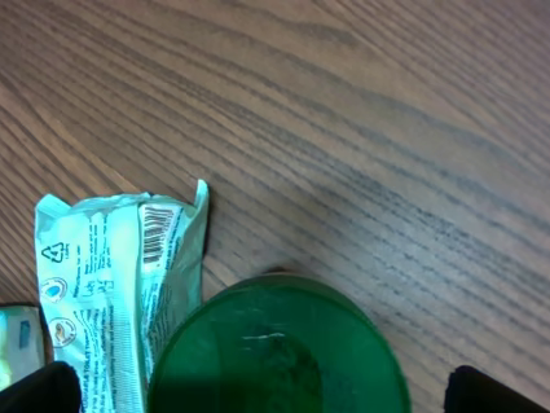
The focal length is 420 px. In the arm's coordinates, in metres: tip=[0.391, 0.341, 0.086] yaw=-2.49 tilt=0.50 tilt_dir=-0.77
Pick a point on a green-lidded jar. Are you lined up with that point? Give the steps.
Green-lidded jar: at (278, 390)
Where the gripper would land: (267, 377)
Gap right in the image ≈ 0.003 m
Gap up in the image ≈ -0.003 m
Image right, in the arm's axes = (cos(yaw), sin(yaw)) = (cos(-2.49), sin(-2.49)) = (-0.795, -0.606)
Image up, in the arm's axes = (-sin(yaw), cos(yaw)) = (0.606, -0.795)
Move = gap right * image right + gap up * image up = 0.003 * (-0.795, -0.606) + (-0.003) * (0.606, -0.795) = (-0.004, 0.001) m
Target = tip + move = (0.391, 0.341) + (-0.004, 0.001) = (0.387, 0.342) m
Length of the move = sqrt((-0.004)^2 + 0.001^2) = 0.004 m
Lined up (within 0.02 m)? 0.004 < 0.02, so yes
